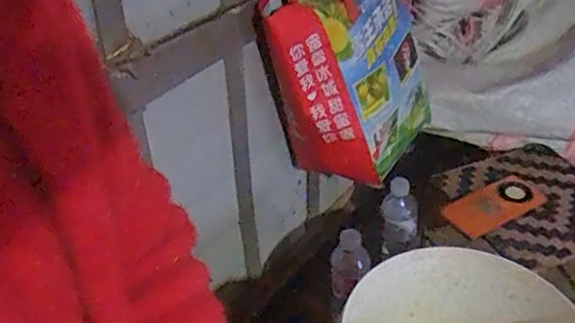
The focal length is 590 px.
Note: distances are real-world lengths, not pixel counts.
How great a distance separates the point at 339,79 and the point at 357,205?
353 mm

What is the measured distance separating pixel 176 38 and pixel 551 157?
665 mm

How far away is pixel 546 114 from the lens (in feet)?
3.097

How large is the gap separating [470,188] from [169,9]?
0.559m

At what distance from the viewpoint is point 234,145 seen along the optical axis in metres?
0.803

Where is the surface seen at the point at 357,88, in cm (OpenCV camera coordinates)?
(8.9, -9.3, 75.6)

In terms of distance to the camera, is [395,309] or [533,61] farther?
[533,61]

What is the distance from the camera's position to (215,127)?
76.3 cm

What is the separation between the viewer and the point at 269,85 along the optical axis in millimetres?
798

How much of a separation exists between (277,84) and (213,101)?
0.092m

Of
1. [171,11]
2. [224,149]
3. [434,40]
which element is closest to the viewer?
[171,11]

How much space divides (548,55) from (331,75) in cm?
49.0

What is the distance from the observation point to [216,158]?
0.785 meters

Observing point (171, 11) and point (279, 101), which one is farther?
point (279, 101)

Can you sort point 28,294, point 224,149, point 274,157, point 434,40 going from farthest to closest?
point 434,40, point 274,157, point 224,149, point 28,294

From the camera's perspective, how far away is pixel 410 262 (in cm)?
73.0

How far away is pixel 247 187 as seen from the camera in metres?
0.852

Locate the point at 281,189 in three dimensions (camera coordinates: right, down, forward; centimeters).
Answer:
(-1.0, 4.6, 96.4)

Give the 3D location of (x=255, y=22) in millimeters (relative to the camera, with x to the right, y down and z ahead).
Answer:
(-39, -169, 722)

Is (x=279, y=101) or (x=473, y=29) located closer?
(x=279, y=101)

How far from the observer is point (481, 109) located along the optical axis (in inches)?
37.58

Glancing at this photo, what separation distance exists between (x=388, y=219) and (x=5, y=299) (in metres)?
0.745

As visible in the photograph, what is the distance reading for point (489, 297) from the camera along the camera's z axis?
2.411ft
